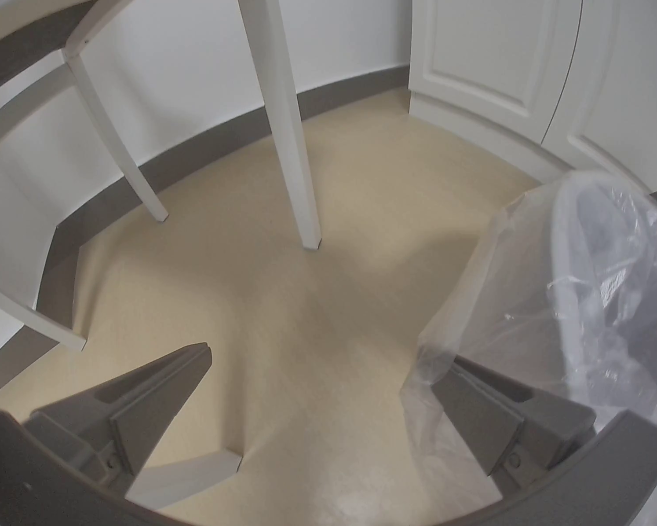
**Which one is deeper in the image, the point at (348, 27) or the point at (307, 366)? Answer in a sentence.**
Of the two, the point at (307, 366) and the point at (348, 27), the farther is the point at (348, 27).

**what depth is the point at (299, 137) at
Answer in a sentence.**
From where the picture was taken, the point at (299, 137) is about 0.215 meters away.

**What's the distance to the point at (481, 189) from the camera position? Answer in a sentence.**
In camera coordinates, the point at (481, 189) has a depth of 0.422 meters.

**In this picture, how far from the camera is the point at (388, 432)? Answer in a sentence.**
Measured from the camera, the point at (388, 432) is 0.231 meters away.

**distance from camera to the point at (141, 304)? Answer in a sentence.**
The photo places the point at (141, 304) at a depth of 0.330 meters.

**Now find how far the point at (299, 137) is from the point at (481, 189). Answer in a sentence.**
In the real scene, the point at (481, 189) and the point at (299, 137) are separated by 0.417 meters, point to point.

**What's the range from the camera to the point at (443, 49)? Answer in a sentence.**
The range from the camera to the point at (443, 49) is 0.381 meters.

